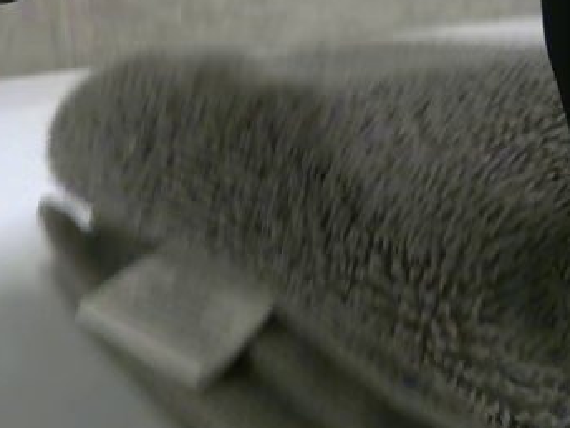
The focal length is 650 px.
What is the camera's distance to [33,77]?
0.594 metres

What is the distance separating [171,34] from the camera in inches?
25.65

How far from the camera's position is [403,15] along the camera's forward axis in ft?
2.534

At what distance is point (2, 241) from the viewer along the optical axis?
0.357m

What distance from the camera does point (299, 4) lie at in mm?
705

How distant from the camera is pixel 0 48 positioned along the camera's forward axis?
0.584 m

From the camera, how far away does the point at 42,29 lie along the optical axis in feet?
1.951

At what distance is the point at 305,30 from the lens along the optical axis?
0.719m

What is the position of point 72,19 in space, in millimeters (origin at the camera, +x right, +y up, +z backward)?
(-200, 184, -603)

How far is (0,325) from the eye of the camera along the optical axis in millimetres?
306
